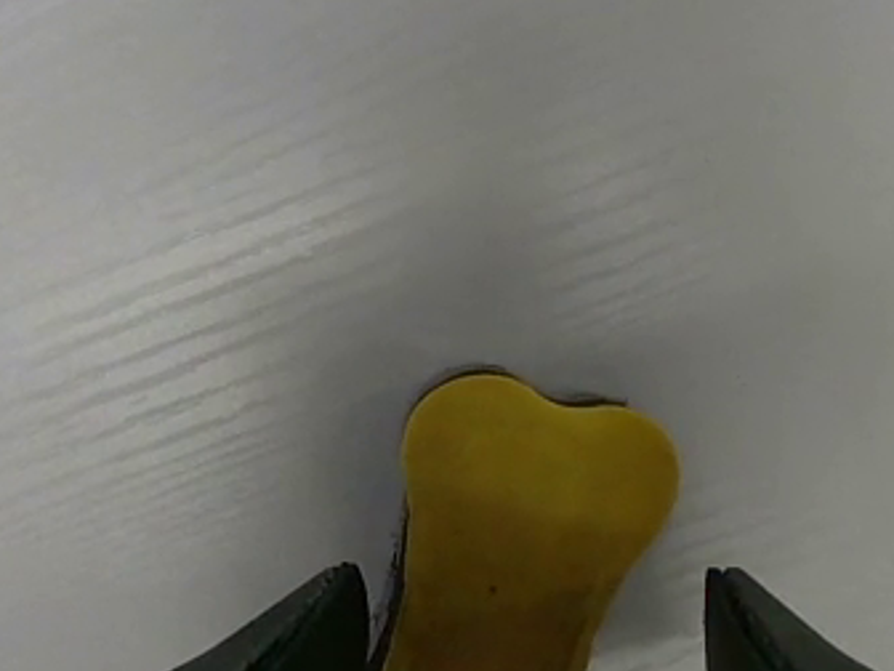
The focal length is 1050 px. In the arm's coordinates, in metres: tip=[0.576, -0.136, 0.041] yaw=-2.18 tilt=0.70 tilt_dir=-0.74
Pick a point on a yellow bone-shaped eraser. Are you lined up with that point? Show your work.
Yellow bone-shaped eraser: at (538, 499)
Where the gripper would land if it went straight down: (536, 592)
Gap right in the picture: about 0.000 m
Gap up in the picture: about 0.014 m
Picture right, in the arm's axes = (cos(yaw), sin(yaw)) = (cos(-2.18), sin(-2.18)) = (-0.572, -0.820)
Picture up, in the arm's axes = (-sin(yaw), cos(yaw)) = (0.820, -0.572)
Move = gap right * picture right + gap up * picture up = 0.000 * (-0.572, -0.820) + 0.014 * (0.820, -0.572) = (0.011, -0.008) m
New position = tip + move = (0.576, -0.136) + (0.011, -0.008) = (0.587, -0.144) m
Length of the move = sqrt(0.011^2 + (-0.008)^2) = 0.014 m
Lined up (within 0.02 m)? 0.014 < 0.02, so yes
